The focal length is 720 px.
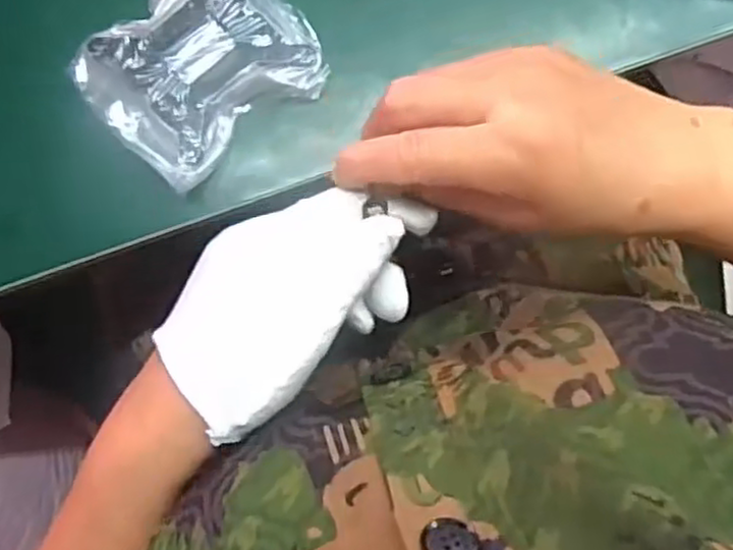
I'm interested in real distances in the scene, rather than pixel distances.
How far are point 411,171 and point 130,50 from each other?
17.5 centimetres

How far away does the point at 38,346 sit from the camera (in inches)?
30.70

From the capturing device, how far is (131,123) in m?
0.361

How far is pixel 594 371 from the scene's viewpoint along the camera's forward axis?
0.860ft

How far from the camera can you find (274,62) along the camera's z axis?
0.361m

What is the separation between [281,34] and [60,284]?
549 millimetres

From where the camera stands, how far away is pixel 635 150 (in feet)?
0.971

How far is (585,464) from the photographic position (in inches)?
8.55

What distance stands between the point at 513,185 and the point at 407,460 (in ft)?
0.368

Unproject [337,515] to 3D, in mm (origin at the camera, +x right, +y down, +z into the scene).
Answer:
(-12, 80, 254)

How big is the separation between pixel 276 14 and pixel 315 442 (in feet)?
0.716

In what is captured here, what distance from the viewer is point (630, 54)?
0.379 m

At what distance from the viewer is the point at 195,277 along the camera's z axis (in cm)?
32.1

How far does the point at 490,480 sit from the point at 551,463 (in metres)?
0.023

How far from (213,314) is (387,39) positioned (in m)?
0.174

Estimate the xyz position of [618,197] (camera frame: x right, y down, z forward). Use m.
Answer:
(0.098, -0.033, 0.293)

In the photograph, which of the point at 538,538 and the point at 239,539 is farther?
the point at 239,539

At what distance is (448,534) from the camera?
0.226m

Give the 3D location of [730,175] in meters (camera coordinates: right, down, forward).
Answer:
(0.146, -0.042, 0.305)

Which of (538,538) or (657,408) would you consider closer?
(538,538)
